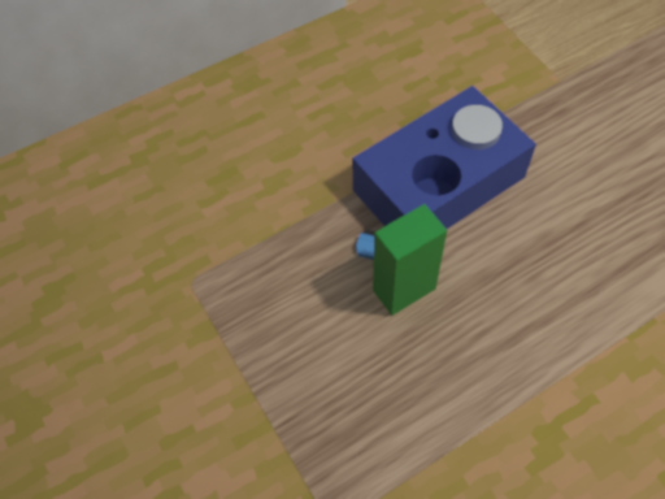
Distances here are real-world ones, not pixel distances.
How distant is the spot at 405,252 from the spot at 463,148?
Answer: ~14 cm
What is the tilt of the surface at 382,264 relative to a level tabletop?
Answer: ~90 degrees
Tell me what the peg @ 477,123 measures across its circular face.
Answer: ~4 cm
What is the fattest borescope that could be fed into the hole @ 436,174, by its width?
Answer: ~4 cm
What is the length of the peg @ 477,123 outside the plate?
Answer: ~1 cm
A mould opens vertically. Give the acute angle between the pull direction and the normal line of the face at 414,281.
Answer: ~90 degrees
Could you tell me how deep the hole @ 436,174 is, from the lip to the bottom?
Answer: ~3 cm
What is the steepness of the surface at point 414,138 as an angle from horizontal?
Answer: ~0 degrees
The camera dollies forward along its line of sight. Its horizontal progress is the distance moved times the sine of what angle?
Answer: ~29 degrees
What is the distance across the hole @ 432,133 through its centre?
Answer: ~1 cm
